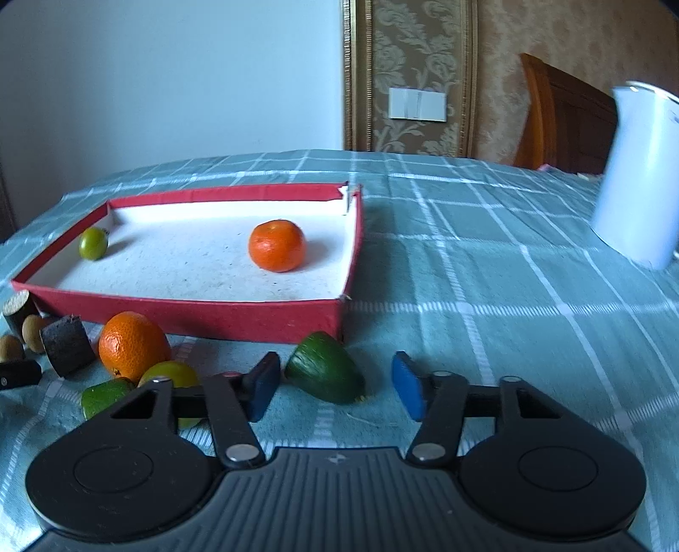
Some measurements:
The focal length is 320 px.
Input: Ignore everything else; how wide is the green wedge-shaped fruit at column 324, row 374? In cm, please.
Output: 2.8 cm
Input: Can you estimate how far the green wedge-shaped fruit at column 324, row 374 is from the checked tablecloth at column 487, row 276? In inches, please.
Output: 6.7 in
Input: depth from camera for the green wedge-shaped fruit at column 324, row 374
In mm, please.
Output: 140 mm
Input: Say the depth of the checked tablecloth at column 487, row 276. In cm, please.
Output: 23.9 cm
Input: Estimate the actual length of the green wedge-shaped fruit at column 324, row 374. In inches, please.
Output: 1.5 in
